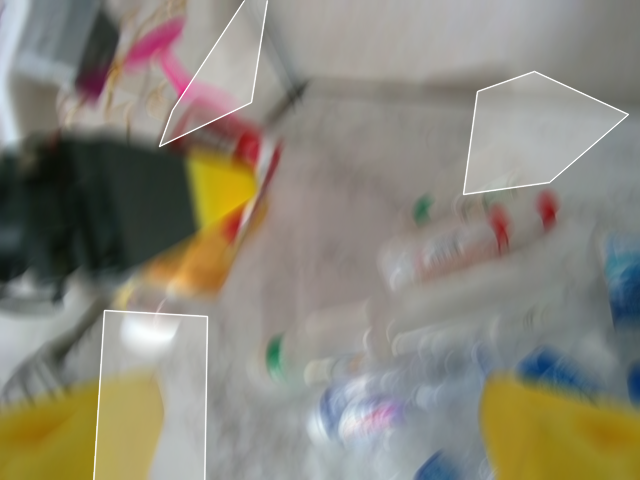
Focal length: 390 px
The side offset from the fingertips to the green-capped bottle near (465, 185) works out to 6.7 inches to the right.
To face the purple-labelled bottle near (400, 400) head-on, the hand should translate 2.8 inches to the right and 8.2 inches down.
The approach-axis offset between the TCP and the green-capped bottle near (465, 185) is 15.3 inches.
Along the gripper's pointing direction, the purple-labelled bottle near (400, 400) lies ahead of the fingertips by 7.8 inches.
